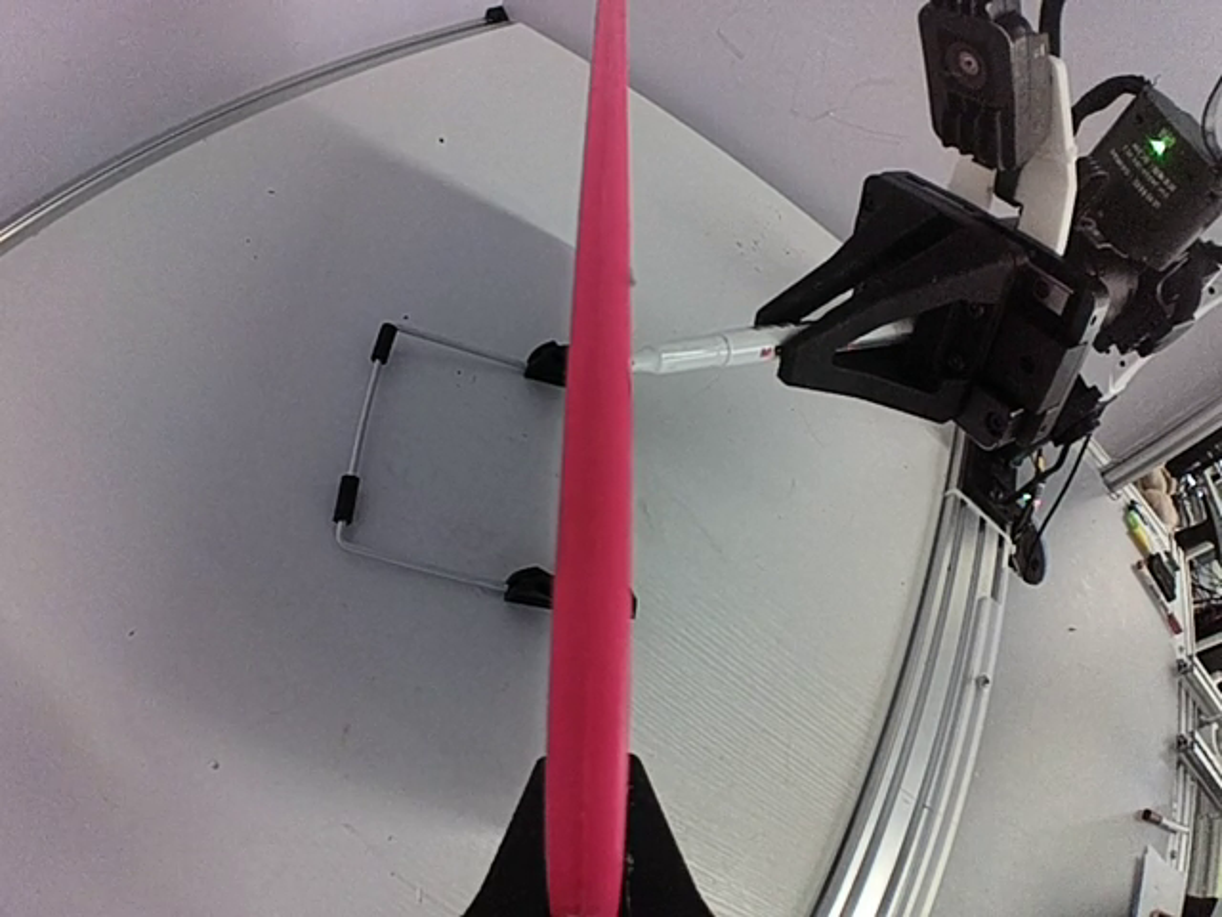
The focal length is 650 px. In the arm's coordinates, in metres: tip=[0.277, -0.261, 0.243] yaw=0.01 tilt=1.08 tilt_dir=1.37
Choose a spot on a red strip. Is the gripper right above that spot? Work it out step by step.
Red strip: pixel (592, 640)
Spot straight below the gripper: (419, 806)
Error right in the picture ≈ -0.020 m (as if seen from straight overhead; perspective puts the point's pixel right of the landing spot)
Error up in the picture ≈ 0.006 m
Picture right, in the arm's axes = (cos(yaw), sin(yaw)) = (cos(0.01), sin(0.01)) = (1.000, 0.010)
Picture up, in the arm's axes = (-sin(yaw), cos(yaw)) = (-0.010, 1.000)
Move = error right × picture right + error up × picture up = -0.020 × (1.000, 0.010) + 0.006 × (-0.010, 1.000) = (-0.020, 0.006) m
Goal = tip + move = (0.277, -0.261) + (-0.020, 0.006) = (0.257, -0.255) m
Length of the move = √((-0.020)² + 0.006²) = 0.021 m
Lined up (within 0.02 m)? 0.021 ≥ 0.02, so no
